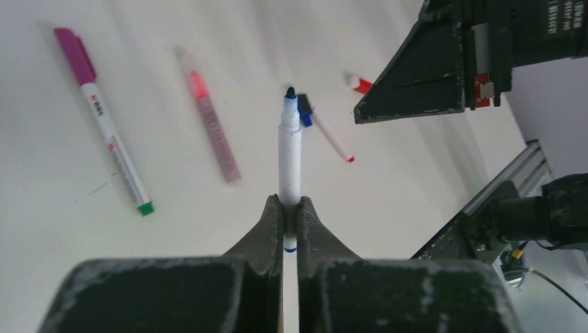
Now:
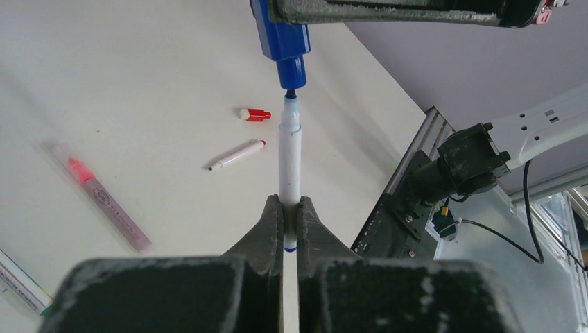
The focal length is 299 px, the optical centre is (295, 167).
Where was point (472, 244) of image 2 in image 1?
[533, 296]
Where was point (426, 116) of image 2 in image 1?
[526, 147]
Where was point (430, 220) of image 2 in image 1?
[498, 257]
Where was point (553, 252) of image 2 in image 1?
out of view
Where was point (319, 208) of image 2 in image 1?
[397, 203]
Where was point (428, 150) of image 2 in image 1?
[517, 184]
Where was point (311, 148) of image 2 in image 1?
[406, 140]
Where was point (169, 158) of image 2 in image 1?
[276, 102]
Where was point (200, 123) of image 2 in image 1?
[311, 76]
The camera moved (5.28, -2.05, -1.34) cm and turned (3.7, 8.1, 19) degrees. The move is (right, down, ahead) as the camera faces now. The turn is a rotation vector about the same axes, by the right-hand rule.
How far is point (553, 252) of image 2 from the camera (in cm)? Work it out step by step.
Same point in image 1: out of view, so can't triangulate
Depth by eye ≈ 72.2 cm
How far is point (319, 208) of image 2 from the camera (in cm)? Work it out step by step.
Same point in image 1: (397, 203)
Lens distortion: small
Corrected for the turn = (397, 203) rotated by (-3.7, -8.1, -19) degrees = (362, 193)
Shift in x = 362 - 319 = 43 px
Pixels from centre = 362 - 295 = 67 px
Depth = (focal length * move right - pixels from centre * move ahead) / shift = (299 * 5.28 - 67 * (-1.34)) / 43 = (1578.72 - (-89.78)) / 43 = 1668.5 / 43 = 38.8 cm
